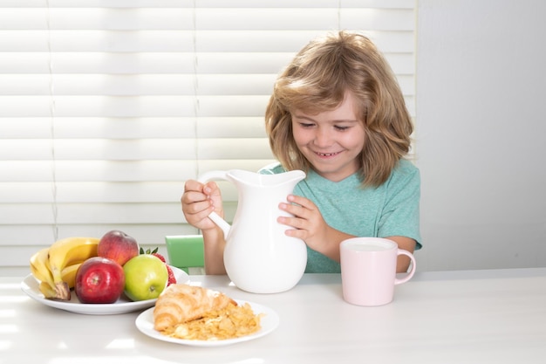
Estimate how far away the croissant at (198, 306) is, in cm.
175.1
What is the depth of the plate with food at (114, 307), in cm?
182.6
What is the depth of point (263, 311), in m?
1.73
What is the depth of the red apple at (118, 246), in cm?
189.4
